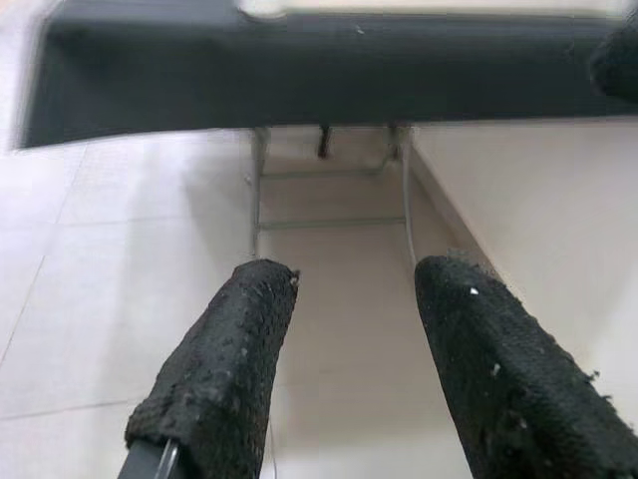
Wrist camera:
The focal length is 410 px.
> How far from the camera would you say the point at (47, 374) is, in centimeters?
Looks like 86.3 centimeters.
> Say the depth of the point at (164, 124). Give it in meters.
0.454 meters.
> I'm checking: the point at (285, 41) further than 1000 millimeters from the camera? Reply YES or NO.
NO
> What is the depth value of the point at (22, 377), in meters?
Roughly 0.855 meters from the viewpoint.
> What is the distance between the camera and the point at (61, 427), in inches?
31.5 inches or so.
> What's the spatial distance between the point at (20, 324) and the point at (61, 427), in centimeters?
My estimate is 28.5 centimeters.
